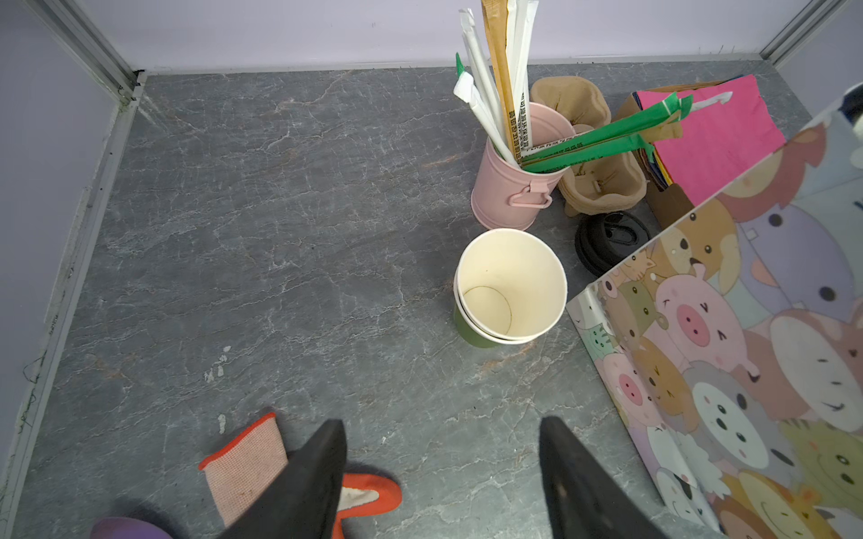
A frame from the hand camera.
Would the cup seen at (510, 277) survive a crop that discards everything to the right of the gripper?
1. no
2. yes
1

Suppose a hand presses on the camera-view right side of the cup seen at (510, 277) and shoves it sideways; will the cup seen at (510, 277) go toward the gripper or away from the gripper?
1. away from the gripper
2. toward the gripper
2

